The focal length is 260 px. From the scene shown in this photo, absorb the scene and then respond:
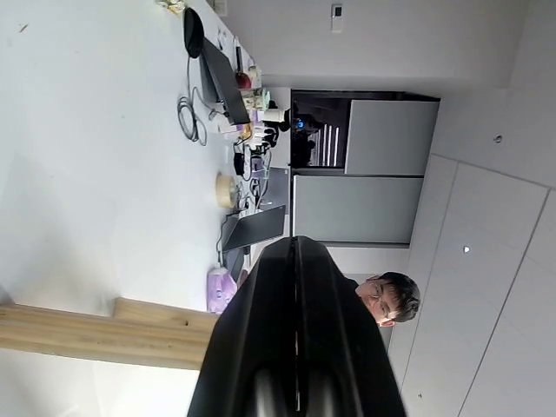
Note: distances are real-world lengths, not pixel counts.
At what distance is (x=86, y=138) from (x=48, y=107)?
0.056 metres

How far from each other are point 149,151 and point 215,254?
473mm

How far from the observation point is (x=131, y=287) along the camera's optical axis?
429mm

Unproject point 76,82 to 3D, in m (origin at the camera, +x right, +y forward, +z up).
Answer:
(-0.250, 0.311, 0.169)

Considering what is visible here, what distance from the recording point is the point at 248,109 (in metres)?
1.054

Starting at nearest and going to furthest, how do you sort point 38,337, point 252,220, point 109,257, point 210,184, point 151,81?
point 38,337 → point 109,257 → point 151,81 → point 210,184 → point 252,220

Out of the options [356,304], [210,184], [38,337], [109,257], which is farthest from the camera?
[210,184]

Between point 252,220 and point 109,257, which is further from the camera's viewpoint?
point 252,220

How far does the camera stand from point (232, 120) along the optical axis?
2.547ft

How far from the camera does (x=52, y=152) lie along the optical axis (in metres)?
0.283

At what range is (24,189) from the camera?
25.4 cm

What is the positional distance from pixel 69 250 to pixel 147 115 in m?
0.271

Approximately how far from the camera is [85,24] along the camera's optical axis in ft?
1.044

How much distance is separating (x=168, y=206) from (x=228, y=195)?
1.143 feet

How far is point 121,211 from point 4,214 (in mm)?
165

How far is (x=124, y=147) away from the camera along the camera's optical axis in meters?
0.403

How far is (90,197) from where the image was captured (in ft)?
1.111

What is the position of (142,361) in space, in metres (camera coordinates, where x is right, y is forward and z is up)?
(-0.134, 0.243, -0.125)

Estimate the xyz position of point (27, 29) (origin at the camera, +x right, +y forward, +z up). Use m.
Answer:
(-0.250, 0.245, 0.190)

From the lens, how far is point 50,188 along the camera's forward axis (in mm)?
283

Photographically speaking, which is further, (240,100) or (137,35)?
(240,100)

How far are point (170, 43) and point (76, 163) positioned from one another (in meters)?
0.377

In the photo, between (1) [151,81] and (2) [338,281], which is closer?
(2) [338,281]
